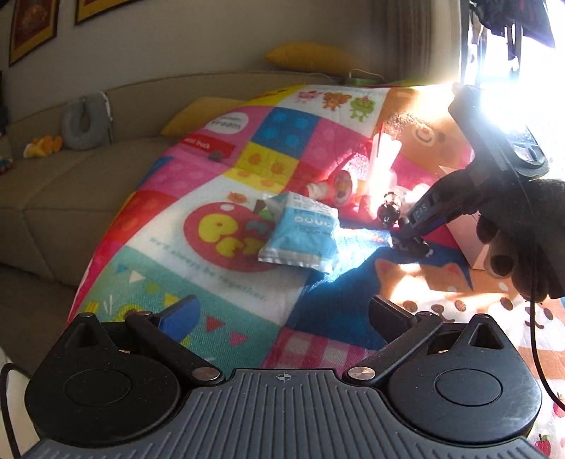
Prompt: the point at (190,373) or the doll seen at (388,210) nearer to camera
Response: The point at (190,373)

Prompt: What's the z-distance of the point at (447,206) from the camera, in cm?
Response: 19 cm

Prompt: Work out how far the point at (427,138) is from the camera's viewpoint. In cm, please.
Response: 43 cm

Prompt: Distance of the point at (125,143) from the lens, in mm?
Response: 1015 mm

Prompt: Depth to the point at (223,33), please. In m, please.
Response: 0.96 m

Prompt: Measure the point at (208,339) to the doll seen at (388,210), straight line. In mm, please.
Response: 283 mm

